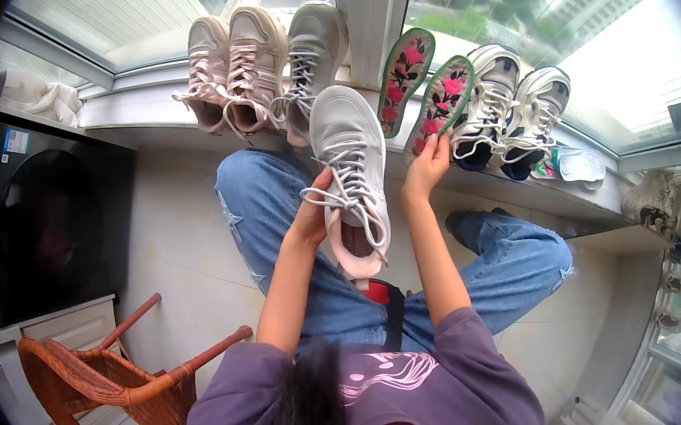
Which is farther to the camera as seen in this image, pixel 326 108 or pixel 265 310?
pixel 265 310

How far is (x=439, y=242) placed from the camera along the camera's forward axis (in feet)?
1.190

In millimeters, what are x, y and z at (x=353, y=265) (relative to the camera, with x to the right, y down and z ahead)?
(15, 61, 297)

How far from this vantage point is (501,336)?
2.581 ft

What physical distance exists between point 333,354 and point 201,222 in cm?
81.8

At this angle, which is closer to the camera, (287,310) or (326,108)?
(326,108)

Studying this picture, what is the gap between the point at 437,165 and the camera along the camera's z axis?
1.206 ft

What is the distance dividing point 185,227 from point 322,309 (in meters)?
0.735

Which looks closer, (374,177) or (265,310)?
(374,177)

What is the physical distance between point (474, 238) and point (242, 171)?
1.664 feet

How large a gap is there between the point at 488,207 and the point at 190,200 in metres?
1.076

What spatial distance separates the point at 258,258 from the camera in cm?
39.6

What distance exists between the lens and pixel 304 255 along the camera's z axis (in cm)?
35.9

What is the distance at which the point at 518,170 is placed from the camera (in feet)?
1.228

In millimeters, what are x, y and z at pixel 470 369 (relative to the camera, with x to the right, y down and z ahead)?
(142, 174, 222)

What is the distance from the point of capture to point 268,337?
34.0 cm

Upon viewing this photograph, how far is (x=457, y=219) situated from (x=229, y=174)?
569 mm

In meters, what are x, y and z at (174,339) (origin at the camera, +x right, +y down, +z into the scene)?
(-0.710, 0.538, 0.843)

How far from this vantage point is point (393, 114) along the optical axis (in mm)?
442

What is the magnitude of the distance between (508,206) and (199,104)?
3.073 feet

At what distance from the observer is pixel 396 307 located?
1.490 ft
